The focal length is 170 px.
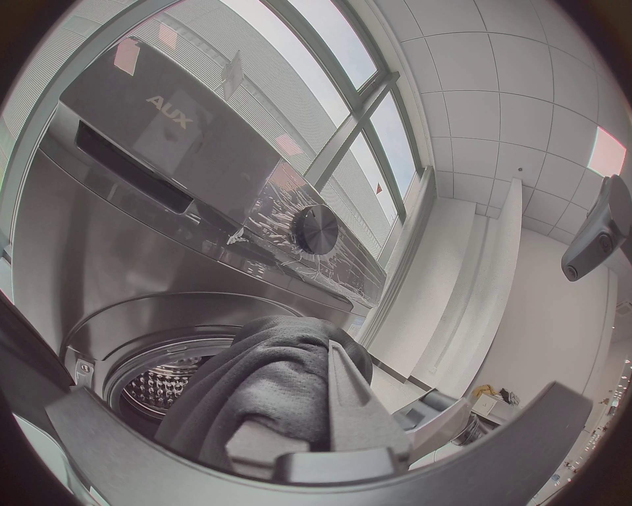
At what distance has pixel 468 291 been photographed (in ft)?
5.814

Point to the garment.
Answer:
(264, 376)

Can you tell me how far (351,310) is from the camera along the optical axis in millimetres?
339

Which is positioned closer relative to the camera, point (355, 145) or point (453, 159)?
point (355, 145)

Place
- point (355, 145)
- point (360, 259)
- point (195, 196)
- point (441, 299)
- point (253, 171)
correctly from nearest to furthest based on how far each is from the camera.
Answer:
point (195, 196) → point (253, 171) → point (360, 259) → point (355, 145) → point (441, 299)

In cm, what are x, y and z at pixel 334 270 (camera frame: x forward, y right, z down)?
(25.1, 2.9, 2.7)

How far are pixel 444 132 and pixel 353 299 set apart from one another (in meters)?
2.332

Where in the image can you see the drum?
(158, 388)

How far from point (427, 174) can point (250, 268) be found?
2682 millimetres

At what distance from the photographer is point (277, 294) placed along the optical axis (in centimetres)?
20.2

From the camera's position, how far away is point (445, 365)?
1.602 m

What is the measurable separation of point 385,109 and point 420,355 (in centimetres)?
278.3

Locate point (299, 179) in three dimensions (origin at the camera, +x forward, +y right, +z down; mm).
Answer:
(184, -19, -83)

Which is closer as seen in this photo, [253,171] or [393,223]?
[253,171]

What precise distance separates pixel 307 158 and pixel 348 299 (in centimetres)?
105.0

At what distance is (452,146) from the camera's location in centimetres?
149.9

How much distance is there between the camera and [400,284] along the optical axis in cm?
210.9

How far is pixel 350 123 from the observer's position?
1055 mm

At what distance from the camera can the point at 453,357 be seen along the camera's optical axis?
158.8cm
